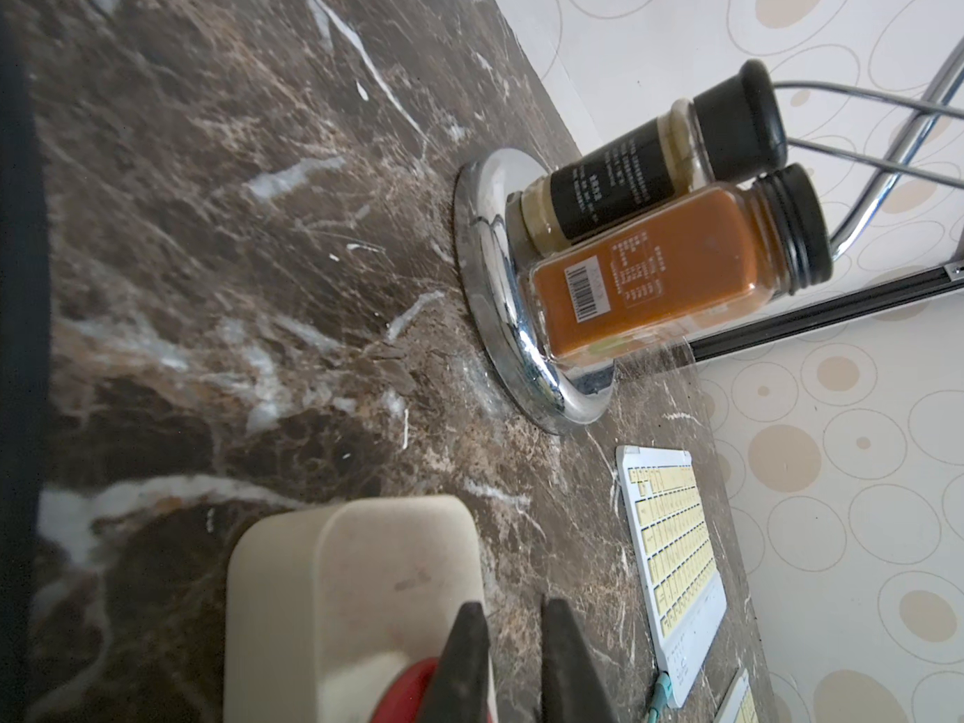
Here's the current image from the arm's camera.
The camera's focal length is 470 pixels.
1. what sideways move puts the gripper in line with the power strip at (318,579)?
Looks like 1.3 in to the left.
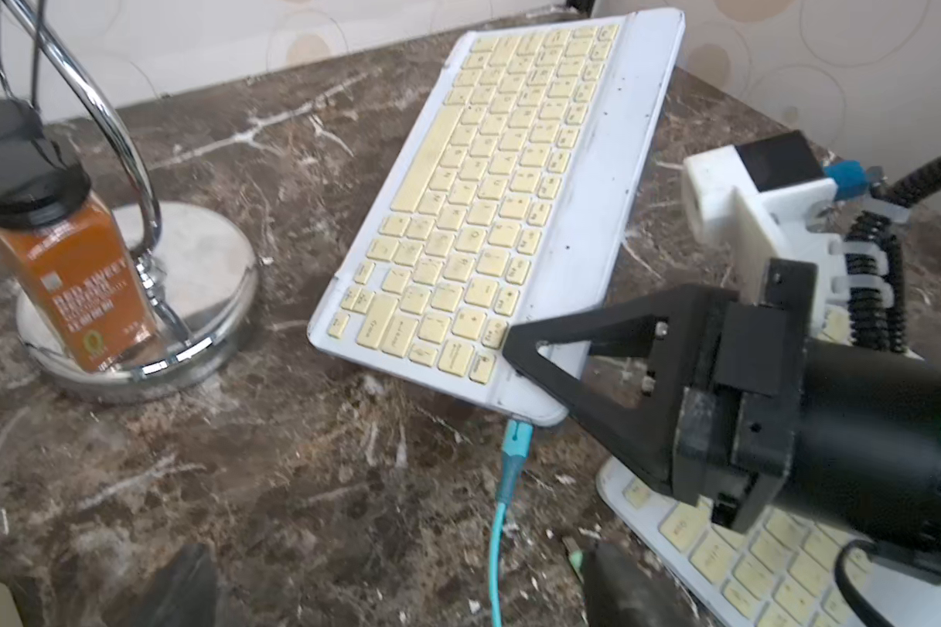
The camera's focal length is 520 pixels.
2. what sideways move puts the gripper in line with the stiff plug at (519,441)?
Looks like 2.0 in to the right.
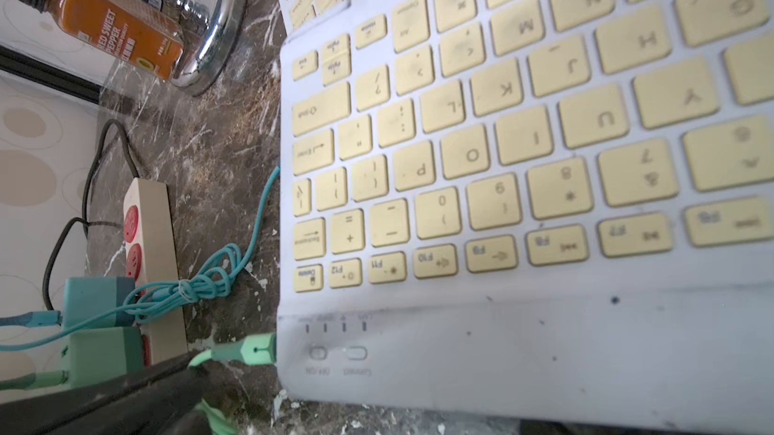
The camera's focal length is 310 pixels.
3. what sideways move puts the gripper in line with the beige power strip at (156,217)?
Looks like 8.6 in to the left.
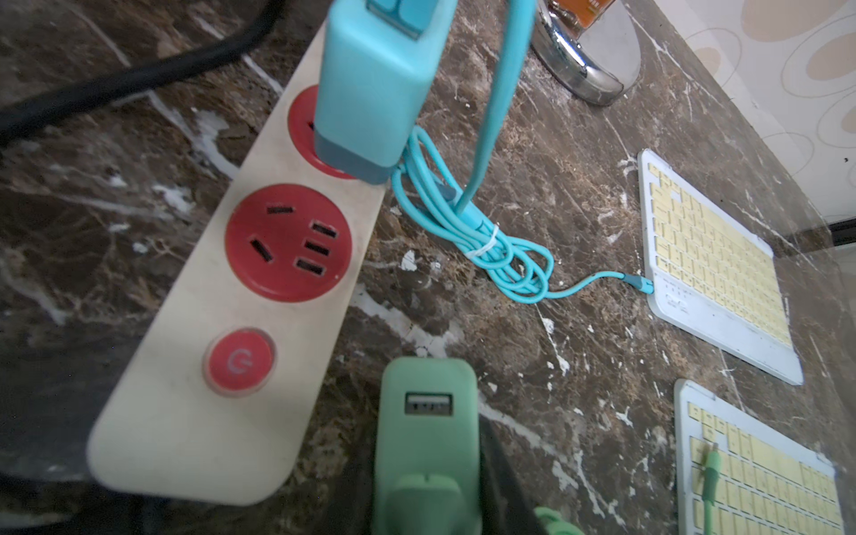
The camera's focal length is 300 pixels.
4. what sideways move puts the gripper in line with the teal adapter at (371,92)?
Looks like 0.5 in to the left.
